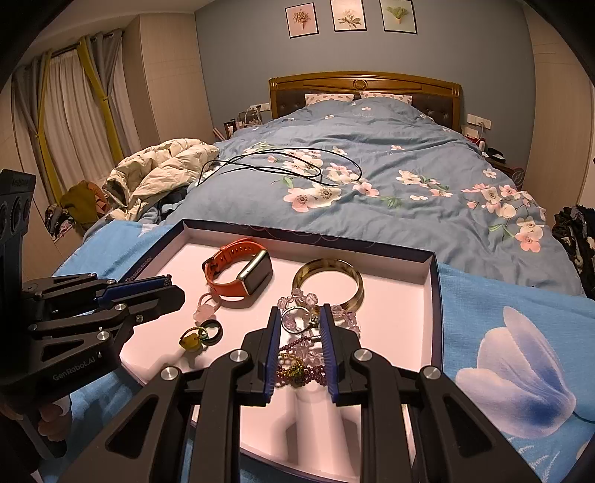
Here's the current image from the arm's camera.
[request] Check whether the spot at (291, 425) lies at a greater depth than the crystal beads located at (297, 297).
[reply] No.
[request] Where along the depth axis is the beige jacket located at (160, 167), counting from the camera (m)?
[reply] 0.694 meters.
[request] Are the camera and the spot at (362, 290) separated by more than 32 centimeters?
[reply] No.
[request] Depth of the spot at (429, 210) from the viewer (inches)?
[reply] 19.0 inches.
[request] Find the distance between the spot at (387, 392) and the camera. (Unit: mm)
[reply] 59 millimeters.
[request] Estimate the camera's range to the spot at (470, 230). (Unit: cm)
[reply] 41.0 centimeters.
